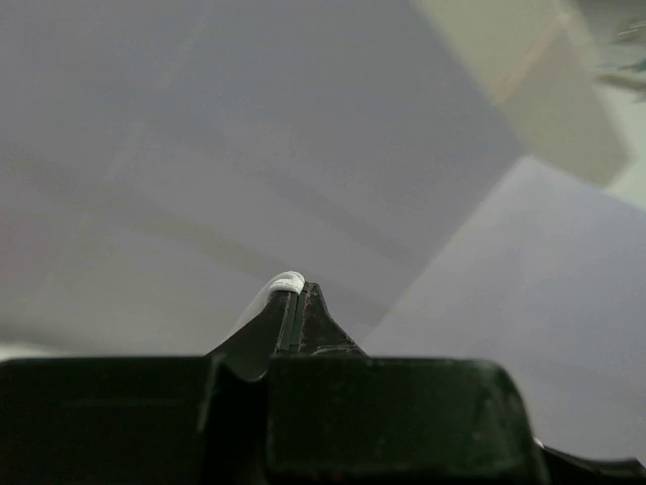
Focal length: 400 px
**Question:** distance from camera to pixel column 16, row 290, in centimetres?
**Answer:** 71.4 centimetres

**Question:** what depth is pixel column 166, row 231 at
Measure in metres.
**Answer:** 0.775 metres

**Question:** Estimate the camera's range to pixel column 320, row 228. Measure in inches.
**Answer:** 36.4 inches

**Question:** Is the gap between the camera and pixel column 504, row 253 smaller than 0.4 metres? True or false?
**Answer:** false

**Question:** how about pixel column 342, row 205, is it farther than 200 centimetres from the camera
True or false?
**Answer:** false

